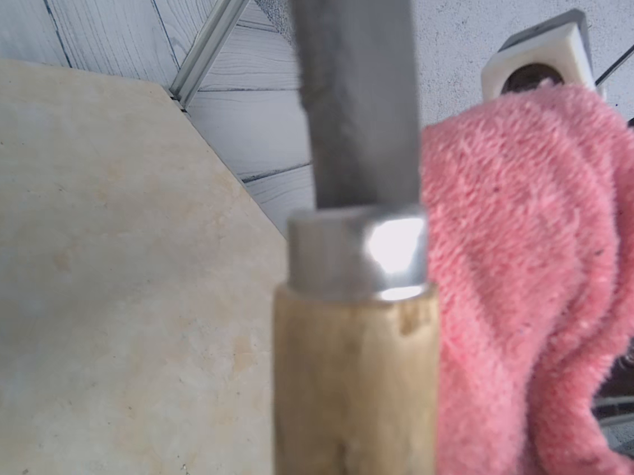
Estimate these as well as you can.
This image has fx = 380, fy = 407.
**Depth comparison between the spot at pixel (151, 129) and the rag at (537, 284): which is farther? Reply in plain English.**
The spot at pixel (151, 129), I'd say.

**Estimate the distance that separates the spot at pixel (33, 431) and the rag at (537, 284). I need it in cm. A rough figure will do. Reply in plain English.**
Around 34 cm.

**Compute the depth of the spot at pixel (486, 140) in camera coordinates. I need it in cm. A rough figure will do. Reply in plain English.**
Approximately 8 cm.

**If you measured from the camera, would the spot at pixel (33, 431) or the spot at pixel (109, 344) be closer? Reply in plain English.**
I'd say the spot at pixel (33, 431).

